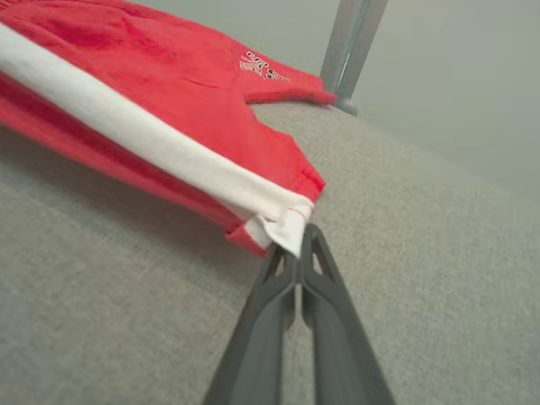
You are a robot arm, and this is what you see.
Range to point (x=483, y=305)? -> 16.7 cm.
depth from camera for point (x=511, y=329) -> 15.9 cm.
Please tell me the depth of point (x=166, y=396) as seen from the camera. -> 11.6 cm.
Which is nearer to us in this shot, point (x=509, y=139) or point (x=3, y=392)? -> Point (x=3, y=392).
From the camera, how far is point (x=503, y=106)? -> 45.2 cm.
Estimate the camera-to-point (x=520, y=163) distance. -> 47.8 cm.
